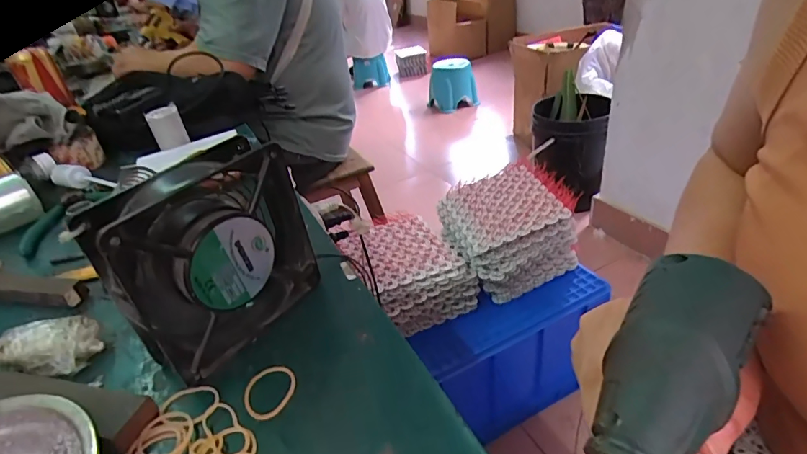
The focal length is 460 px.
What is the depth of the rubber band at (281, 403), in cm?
27.8
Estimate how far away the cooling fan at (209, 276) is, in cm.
30.1
